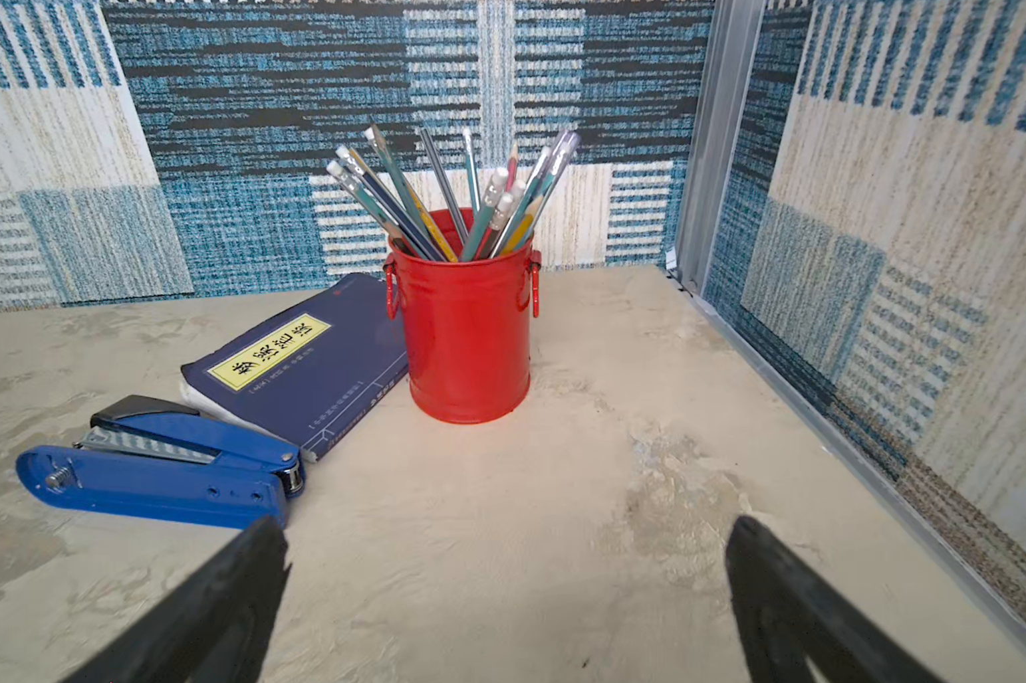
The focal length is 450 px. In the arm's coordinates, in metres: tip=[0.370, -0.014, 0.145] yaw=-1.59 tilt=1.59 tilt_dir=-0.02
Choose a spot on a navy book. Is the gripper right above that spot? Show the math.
Navy book: at (302, 374)
Where the gripper would land: below the picture
Error right in the picture: about -0.151 m
Error up in the picture: about 0.219 m
Picture right, in the arm's axes = (cos(yaw), sin(yaw)) = (cos(-1.59), sin(-1.59)) = (-0.019, -1.000)
Picture up, in the arm's axes = (-sin(yaw), cos(yaw)) = (1.000, -0.019)
Move = error right * picture right + error up * picture up = -0.151 * (-0.019, -1.000) + 0.219 * (1.000, -0.019) = (0.222, 0.147) m
New position = tip + move = (0.370, -0.014) + (0.222, 0.147) = (0.592, 0.133) m
Distance to move = sqrt(0.222^2 + 0.147^2) = 0.266 m
Lined up (within 0.02 m)? 0.266 >= 0.02, so no
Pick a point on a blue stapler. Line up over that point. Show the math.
Blue stapler: at (161, 462)
Where the gripper would land: below the picture
Error right in the picture: about -0.187 m
Error up in the picture: about 0.123 m
Picture right, in the arm's axes = (cos(yaw), sin(yaw)) = (cos(-1.59), sin(-1.59)) = (-0.019, -1.000)
Picture up, in the arm's axes = (-sin(yaw), cos(yaw)) = (1.000, -0.019)
Move = error right * picture right + error up * picture up = -0.187 * (-0.019, -1.000) + 0.123 * (1.000, -0.019) = (0.127, 0.185) m
New position = tip + move = (0.370, -0.014) + (0.127, 0.185) = (0.497, 0.171) m
Distance to move = sqrt(0.127^2 + 0.185^2) = 0.224 m
Lined up already (within 0.02 m)? 0.224 >= 0.02, so no
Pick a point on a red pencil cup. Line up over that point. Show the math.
Red pencil cup: at (467, 305)
Where the gripper would land: below the picture
Error right in the picture: about -0.020 m
Error up in the picture: about 0.178 m
Picture right, in the arm's axes = (cos(yaw), sin(yaw)) = (cos(-1.59), sin(-1.59)) = (-0.019, -1.000)
Picture up, in the arm's axes = (-sin(yaw), cos(yaw)) = (1.000, -0.019)
Move = error right * picture right + error up * picture up = -0.020 * (-0.019, -1.000) + 0.178 * (1.000, -0.019) = (0.178, 0.017) m
New position = tip + move = (0.370, -0.014) + (0.178, 0.017) = (0.548, 0.003) m
Distance to move = sqrt(0.178^2 + 0.017^2) = 0.179 m
Lined up already (within 0.02 m)? 0.179 >= 0.02, so no
